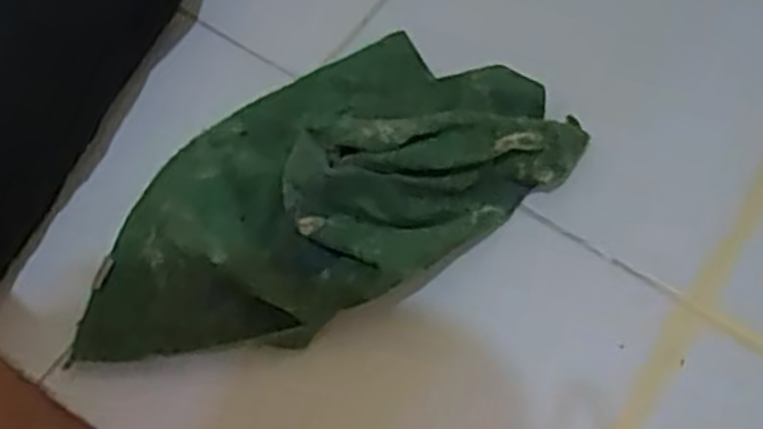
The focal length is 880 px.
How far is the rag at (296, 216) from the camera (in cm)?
53.2
